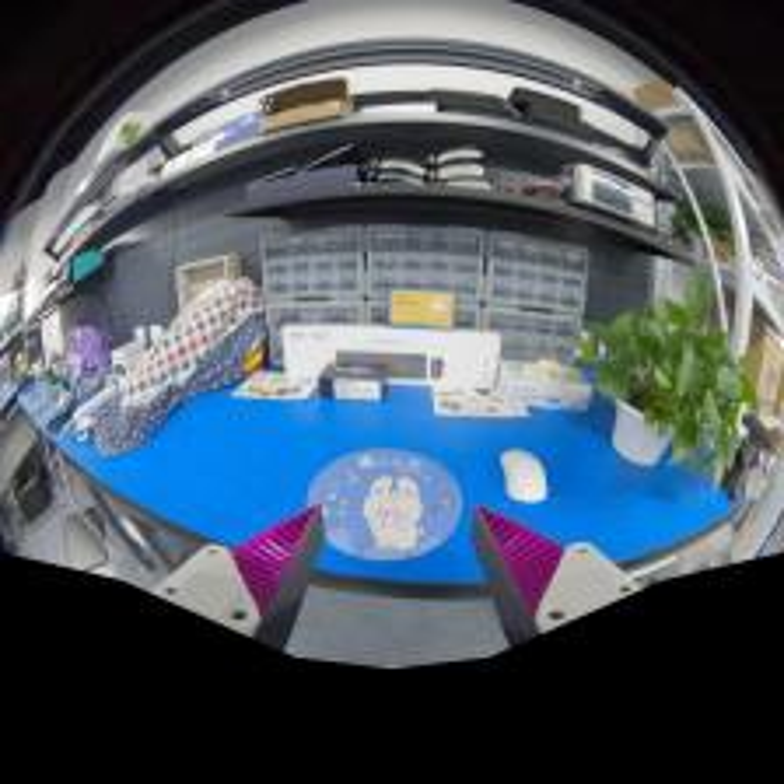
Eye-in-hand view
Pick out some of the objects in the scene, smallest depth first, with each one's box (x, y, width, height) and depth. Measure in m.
- round blue mouse pad: [308, 448, 154, 112], 0.392 m
- white computer mouse: [500, 452, 46, 52], 0.396 m
- small black box: [318, 364, 67, 38], 0.656 m
- clear plastic drawer cabinet: [486, 231, 102, 84], 0.656 m
- paper card: [388, 290, 67, 39], 0.661 m
- paper card: [434, 385, 94, 31], 0.670 m
- clear plastic drawer cabinet: [368, 224, 115, 77], 0.681 m
- checkered cloth: [94, 280, 172, 175], 0.692 m
- white electronic device: [284, 326, 216, 62], 0.696 m
- clear plastic drawer cabinet: [259, 228, 105, 73], 0.722 m
- paper card: [231, 371, 87, 28], 0.756 m

